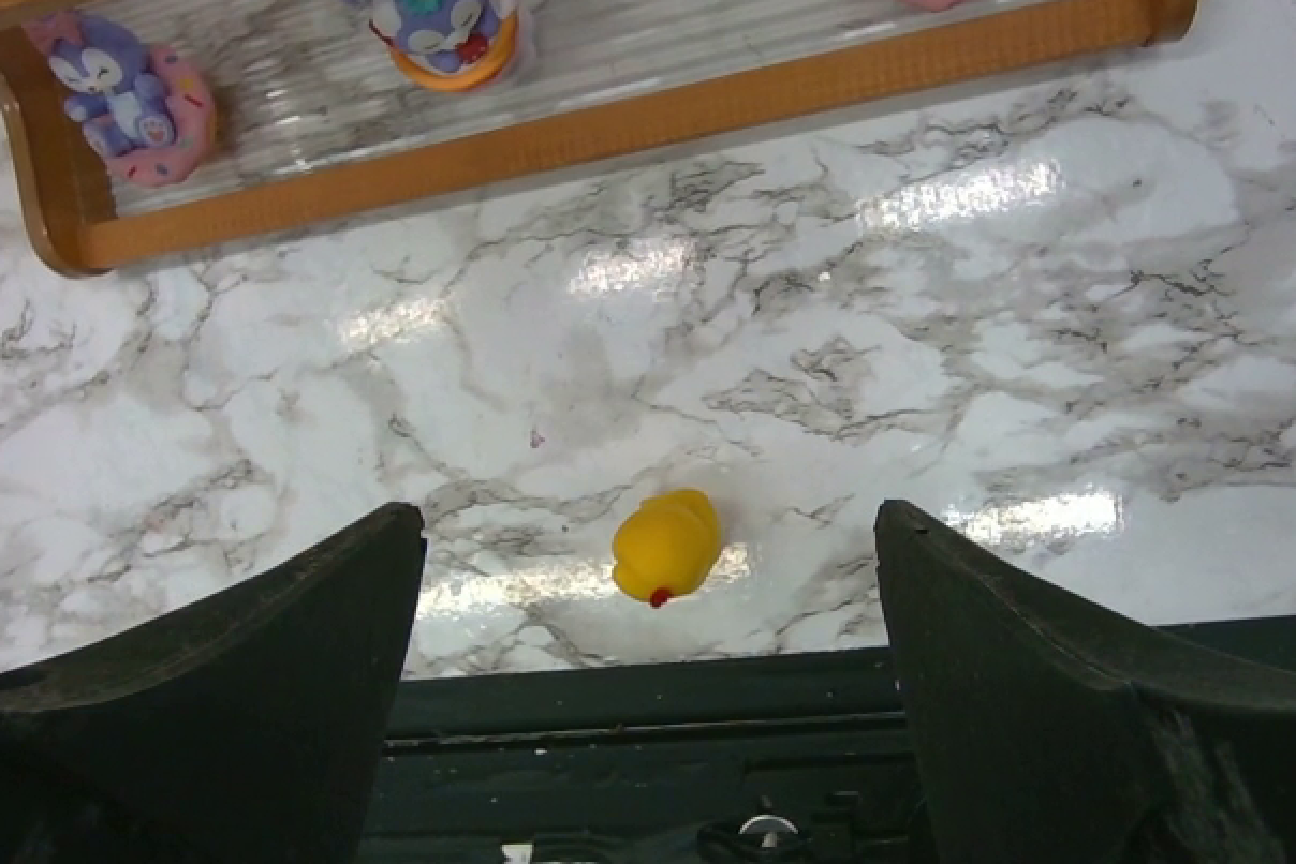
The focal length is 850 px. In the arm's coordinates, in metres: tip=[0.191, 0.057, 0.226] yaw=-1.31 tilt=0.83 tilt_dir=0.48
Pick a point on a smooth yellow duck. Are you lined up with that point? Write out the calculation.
Smooth yellow duck: at (666, 545)
Spot straight below the gripper: (780, 423)
Error right in the image ~ -0.038 m
Error up in the image ~ -0.044 m
Image right, in the arm's axes = (cos(yaw), sin(yaw)) = (cos(-1.31), sin(-1.31)) = (0.258, -0.966)
Image up, in the arm's axes = (-sin(yaw), cos(yaw)) = (0.966, 0.258)
Move = error right * image right + error up * image up = -0.038 * (0.258, -0.966) + (-0.044) * (0.966, 0.258) = (-0.052, 0.025) m
Goal = tip + move = (0.191, 0.057) + (-0.052, 0.025) = (0.139, 0.082) m
Distance to move = sqrt((-0.052)**2 + 0.025**2) = 0.058 m
Lined up (within 0.02 m)? 0.058 >= 0.02, so no
